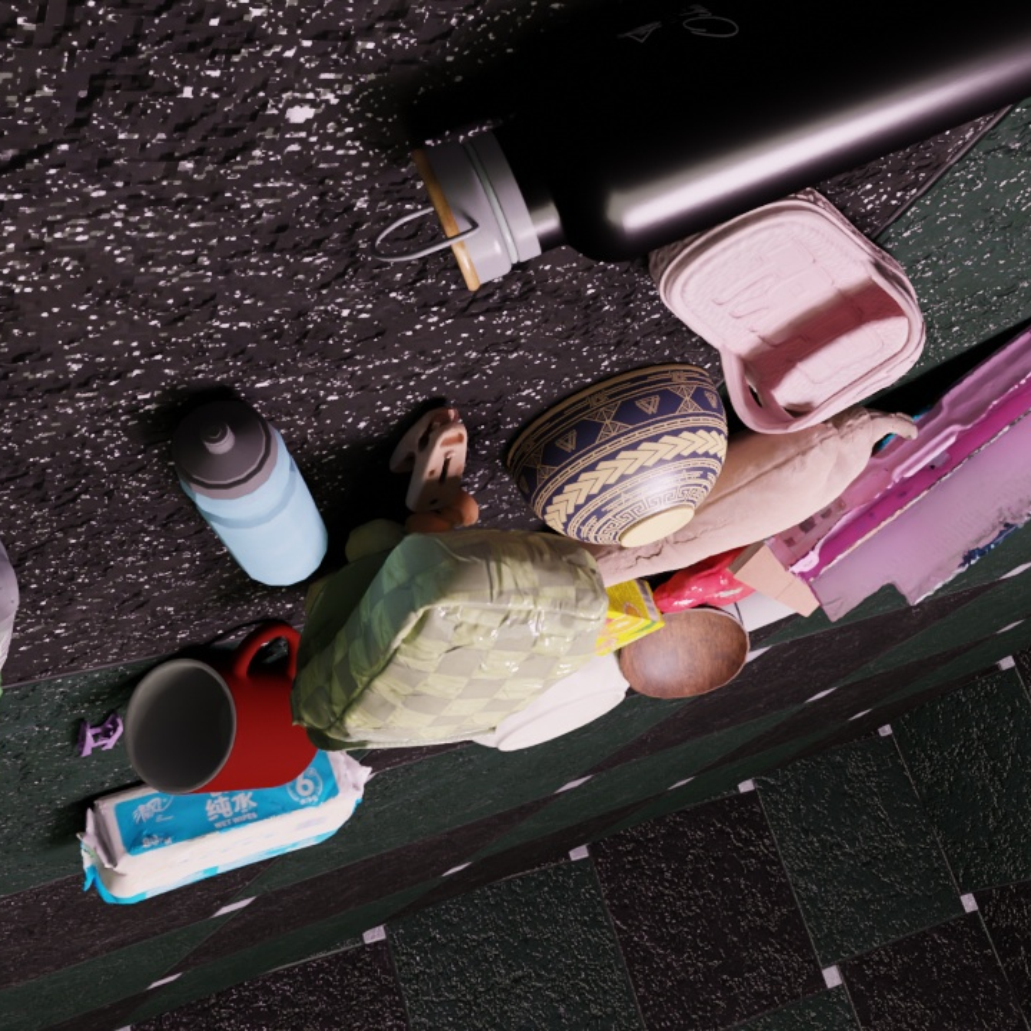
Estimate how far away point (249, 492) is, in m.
0.502
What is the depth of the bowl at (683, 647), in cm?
103.2
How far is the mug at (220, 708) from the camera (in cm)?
74.0
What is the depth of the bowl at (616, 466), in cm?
66.2
